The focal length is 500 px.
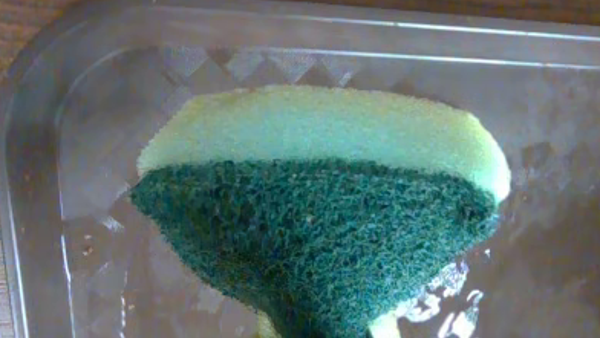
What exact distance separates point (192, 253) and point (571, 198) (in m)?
0.190

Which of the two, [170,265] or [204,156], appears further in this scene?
[170,265]

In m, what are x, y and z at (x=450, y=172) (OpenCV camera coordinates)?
(0.023, 0.000, 0.073)

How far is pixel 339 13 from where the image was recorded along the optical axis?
171 millimetres

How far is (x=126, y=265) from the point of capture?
18.2 centimetres

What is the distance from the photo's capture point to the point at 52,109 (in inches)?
6.41

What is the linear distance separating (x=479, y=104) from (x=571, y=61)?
4.3 cm

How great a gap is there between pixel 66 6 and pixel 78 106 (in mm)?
30

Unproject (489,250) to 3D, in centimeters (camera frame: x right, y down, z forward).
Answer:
(8.2, 3.5, 21.1)

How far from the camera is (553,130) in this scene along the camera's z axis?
7.89 inches

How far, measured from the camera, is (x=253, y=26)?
0.167 metres

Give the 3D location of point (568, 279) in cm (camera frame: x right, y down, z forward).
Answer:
(12.6, 5.2, 22.4)

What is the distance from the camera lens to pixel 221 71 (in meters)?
0.169

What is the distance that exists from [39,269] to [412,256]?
0.148 metres

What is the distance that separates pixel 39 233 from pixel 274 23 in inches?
4.18

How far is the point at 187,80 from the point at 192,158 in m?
0.098

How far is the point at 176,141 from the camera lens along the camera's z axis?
0.079 meters

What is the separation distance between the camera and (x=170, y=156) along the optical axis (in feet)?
0.257

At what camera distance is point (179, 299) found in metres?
0.189

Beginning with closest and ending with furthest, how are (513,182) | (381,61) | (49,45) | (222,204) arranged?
(222,204), (49,45), (381,61), (513,182)

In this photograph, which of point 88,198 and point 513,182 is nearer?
point 88,198

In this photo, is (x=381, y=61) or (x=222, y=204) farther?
(x=381, y=61)

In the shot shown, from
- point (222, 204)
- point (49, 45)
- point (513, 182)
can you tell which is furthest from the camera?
point (513, 182)
